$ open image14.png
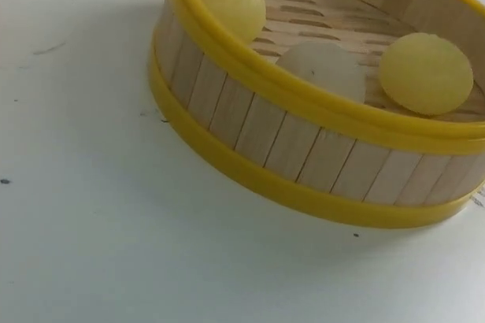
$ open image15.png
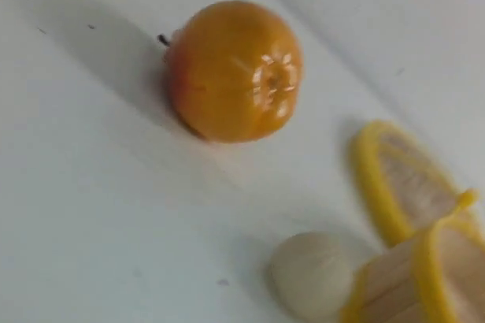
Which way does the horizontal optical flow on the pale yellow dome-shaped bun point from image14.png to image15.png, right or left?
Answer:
Left
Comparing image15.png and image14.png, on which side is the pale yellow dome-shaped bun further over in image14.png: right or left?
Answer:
Right
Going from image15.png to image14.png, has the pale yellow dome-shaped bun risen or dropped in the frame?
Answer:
Risen
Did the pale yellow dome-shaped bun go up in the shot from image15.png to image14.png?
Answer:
Yes
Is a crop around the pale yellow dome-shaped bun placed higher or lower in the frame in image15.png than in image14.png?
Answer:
Lower
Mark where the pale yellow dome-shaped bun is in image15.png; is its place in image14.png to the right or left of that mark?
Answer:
Right
